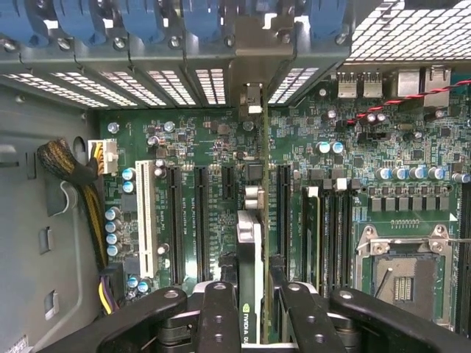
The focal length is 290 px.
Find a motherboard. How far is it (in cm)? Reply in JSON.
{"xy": [355, 200], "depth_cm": 22.2}
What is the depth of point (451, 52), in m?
0.166
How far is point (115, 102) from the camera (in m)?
0.188
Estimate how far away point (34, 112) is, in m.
0.155
